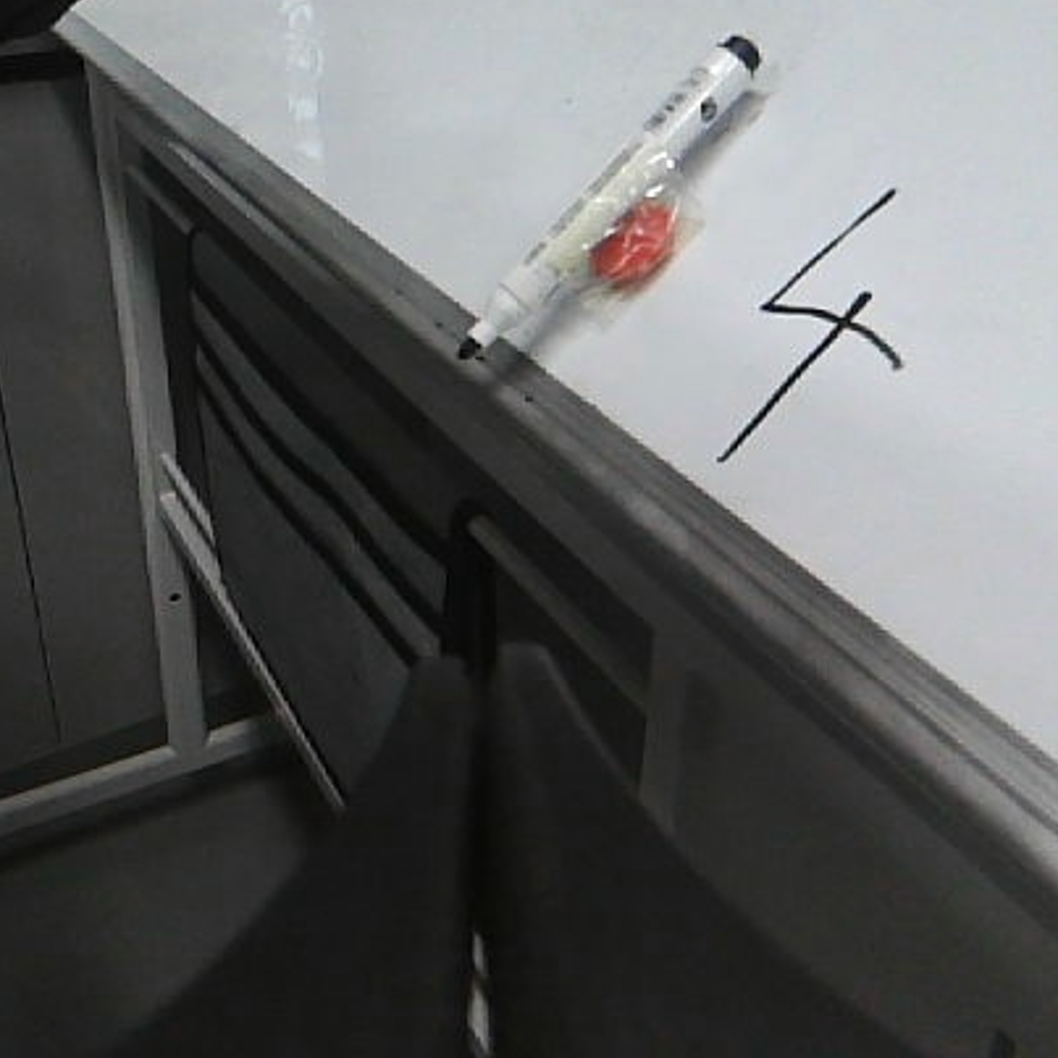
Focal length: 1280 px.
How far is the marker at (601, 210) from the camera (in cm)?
38.7
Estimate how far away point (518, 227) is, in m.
0.45
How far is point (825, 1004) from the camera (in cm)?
6.4
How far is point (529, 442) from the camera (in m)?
0.39
